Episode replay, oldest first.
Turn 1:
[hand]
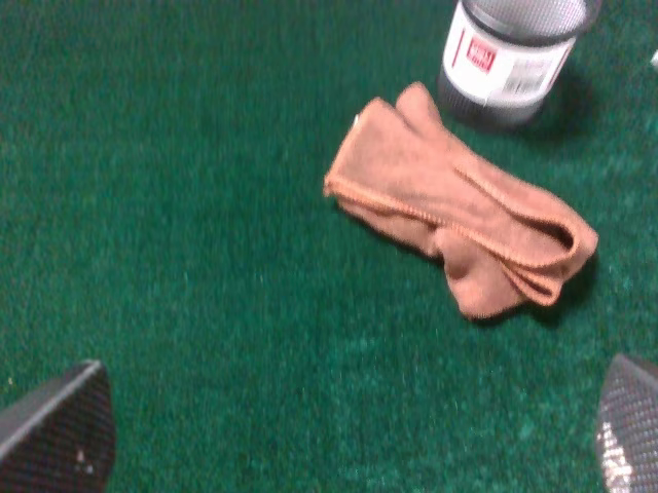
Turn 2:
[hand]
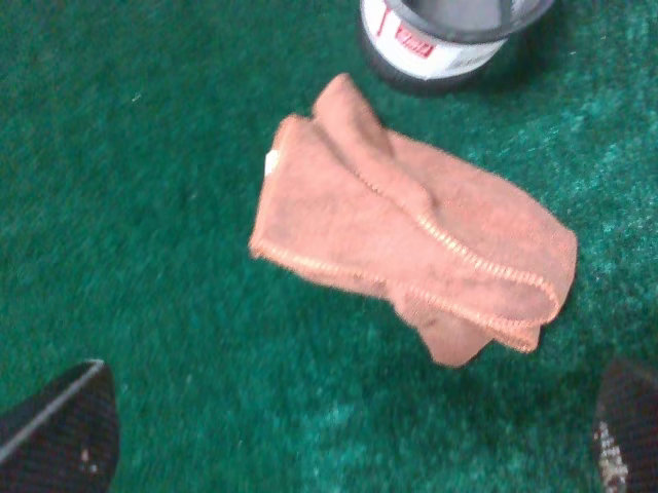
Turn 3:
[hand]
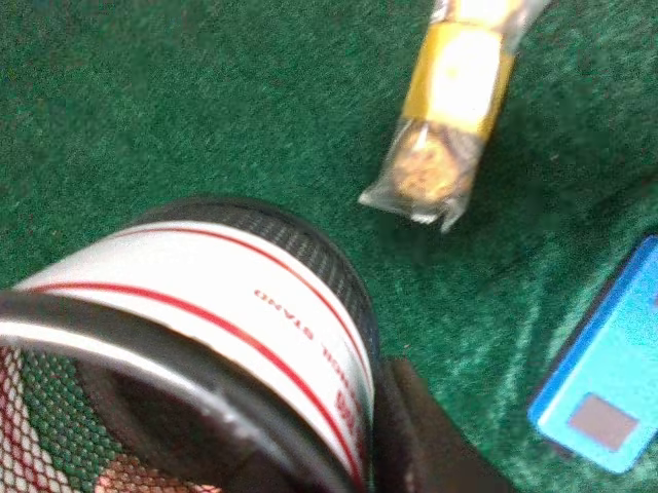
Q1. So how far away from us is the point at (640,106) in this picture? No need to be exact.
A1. About 12 inches.

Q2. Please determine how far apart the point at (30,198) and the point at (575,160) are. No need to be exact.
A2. About 11 inches.

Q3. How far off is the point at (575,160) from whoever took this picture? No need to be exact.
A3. About 12 inches.

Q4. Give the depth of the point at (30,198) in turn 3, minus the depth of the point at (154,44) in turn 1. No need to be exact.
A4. -5 inches.

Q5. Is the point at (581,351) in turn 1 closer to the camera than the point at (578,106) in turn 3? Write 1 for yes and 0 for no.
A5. 0

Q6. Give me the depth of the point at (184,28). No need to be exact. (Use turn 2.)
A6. About 13 inches.

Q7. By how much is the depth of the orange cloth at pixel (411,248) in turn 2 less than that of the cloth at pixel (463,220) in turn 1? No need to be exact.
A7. 2 inches.

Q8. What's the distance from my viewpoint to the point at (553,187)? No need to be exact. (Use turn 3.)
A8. About 12 inches.

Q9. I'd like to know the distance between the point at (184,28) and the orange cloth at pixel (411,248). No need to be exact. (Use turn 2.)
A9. About 7 inches.

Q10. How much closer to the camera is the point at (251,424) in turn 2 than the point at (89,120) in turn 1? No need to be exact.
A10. 4 inches.

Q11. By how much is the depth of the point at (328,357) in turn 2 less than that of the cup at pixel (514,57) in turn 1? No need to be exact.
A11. 2 inches.

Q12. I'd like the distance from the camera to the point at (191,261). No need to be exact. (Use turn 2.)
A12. About 13 inches.

